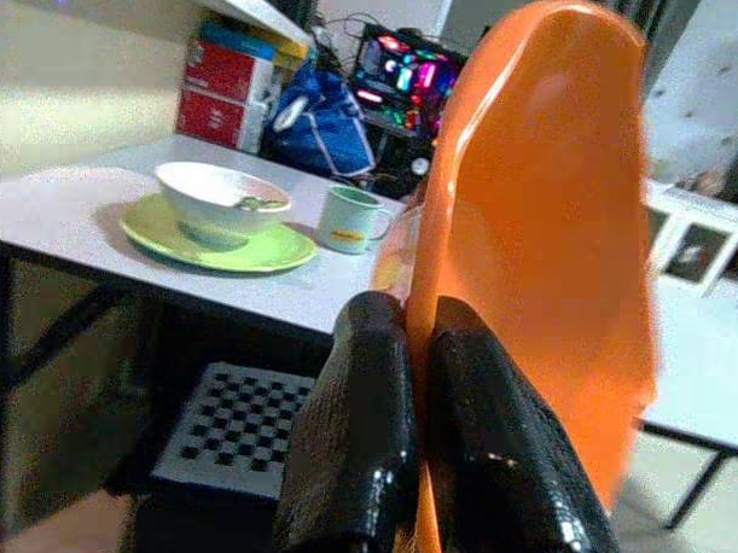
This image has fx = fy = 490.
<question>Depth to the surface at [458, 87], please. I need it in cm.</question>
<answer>9.9 cm</answer>
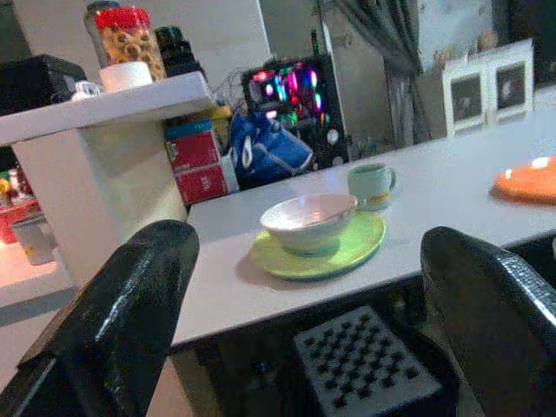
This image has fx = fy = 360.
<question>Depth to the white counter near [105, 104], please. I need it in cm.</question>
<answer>50.6 cm</answer>
